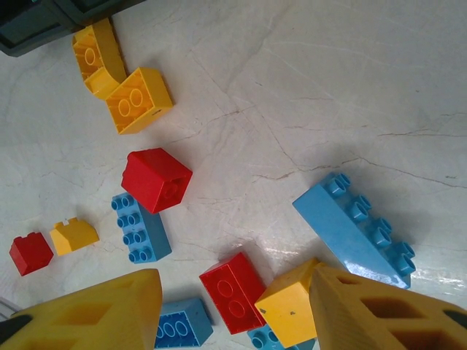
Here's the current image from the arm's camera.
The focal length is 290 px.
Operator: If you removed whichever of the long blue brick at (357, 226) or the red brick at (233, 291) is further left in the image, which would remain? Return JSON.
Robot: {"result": "the long blue brick"}
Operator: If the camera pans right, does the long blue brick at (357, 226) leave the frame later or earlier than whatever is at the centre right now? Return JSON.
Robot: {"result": "later"}
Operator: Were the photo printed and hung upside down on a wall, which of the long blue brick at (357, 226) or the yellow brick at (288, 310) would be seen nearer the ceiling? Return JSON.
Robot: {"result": "the yellow brick"}
